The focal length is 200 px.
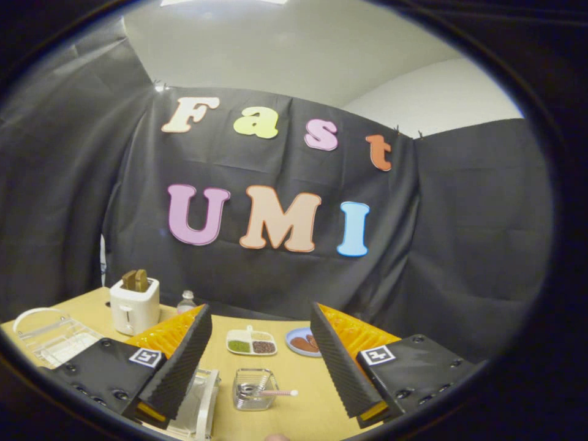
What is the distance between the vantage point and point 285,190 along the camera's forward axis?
3.197 feet

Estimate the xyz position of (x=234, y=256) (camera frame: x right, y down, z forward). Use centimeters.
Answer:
(-26.2, 18.4, 85.7)

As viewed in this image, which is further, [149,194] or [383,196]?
[383,196]

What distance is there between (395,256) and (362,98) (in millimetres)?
2780

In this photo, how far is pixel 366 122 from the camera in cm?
126.3

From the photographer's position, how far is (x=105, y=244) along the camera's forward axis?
0.681 m

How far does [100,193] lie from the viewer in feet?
2.063

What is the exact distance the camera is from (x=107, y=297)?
1.589 feet

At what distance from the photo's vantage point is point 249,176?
94.2 centimetres

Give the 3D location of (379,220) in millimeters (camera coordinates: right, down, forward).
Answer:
(492, -2, 1079)

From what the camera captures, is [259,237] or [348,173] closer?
[259,237]

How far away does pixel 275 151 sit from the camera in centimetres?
99.9

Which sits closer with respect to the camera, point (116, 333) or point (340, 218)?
point (116, 333)

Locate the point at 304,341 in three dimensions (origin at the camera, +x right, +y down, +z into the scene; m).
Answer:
(0.051, 0.458, 0.554)

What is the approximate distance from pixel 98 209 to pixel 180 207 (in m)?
0.459

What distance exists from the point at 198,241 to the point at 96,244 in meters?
0.580

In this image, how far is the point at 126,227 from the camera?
2.441ft

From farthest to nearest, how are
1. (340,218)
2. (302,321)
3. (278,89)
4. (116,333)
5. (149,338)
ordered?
(278,89) → (340,218) → (302,321) → (116,333) → (149,338)

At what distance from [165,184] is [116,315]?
29.11 inches

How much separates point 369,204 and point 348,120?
0.701 metres

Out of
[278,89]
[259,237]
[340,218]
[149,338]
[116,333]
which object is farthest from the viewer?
[278,89]

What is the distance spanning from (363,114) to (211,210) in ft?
8.082

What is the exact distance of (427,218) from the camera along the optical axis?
1.077 metres
